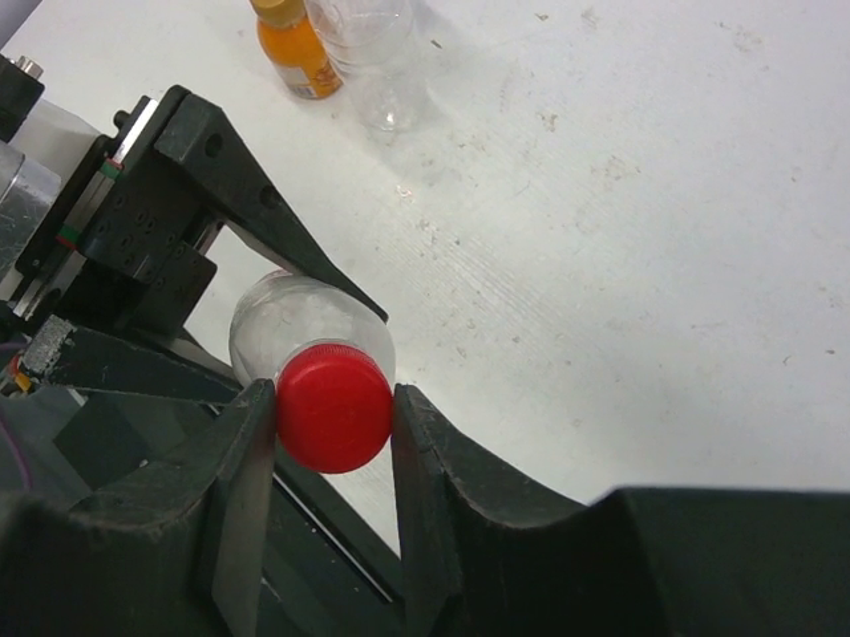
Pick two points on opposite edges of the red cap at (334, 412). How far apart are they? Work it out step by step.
Actual span ≈ 3.3 cm
Edges: (334, 344), (334, 473)
Apparent span = 473 − 344 = 129 px
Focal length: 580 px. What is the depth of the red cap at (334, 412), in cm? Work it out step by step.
Depth = focal length × actual span ÷ apparent span = 580 × 3.3 ÷ 129 = 14.8 cm
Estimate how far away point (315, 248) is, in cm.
22.5
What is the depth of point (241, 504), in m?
0.094
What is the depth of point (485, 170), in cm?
49.2
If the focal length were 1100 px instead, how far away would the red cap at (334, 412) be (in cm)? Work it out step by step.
Depth = focal length × actual span ÷ apparent span = 1100 × 3.3 ÷ 129 = 28.1 cm
